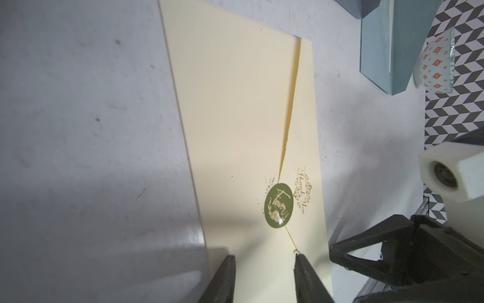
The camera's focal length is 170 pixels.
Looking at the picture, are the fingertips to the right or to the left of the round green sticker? left
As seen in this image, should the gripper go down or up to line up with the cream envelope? up
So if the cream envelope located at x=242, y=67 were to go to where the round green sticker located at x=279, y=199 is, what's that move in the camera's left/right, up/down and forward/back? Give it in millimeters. right by 25, down by 79, forward by 23
